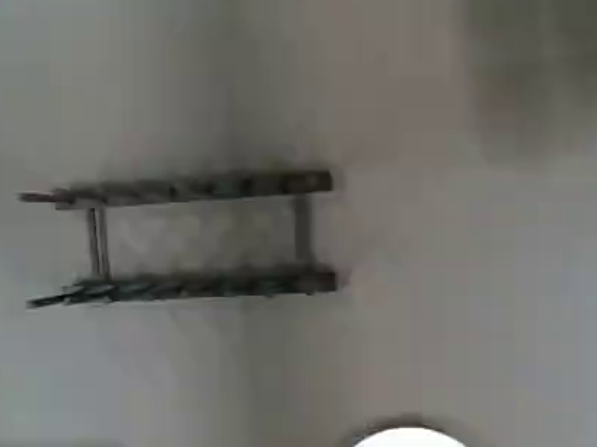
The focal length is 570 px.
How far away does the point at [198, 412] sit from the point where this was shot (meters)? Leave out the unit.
0.632
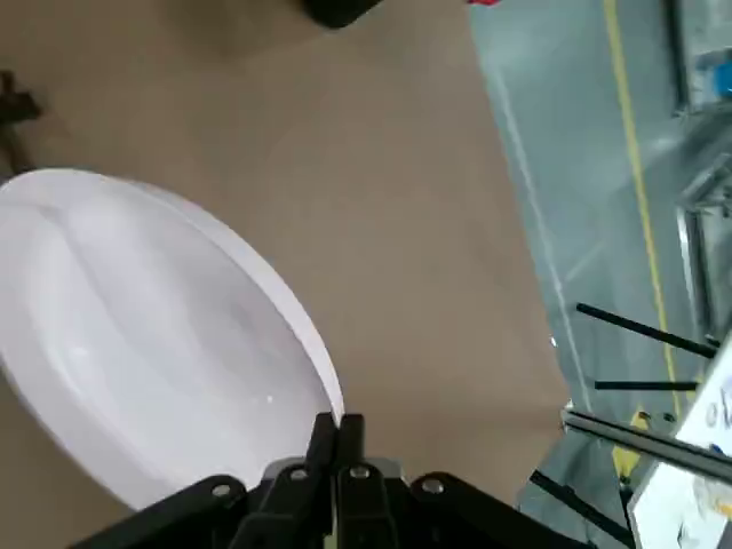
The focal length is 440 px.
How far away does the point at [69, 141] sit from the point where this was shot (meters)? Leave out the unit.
0.437
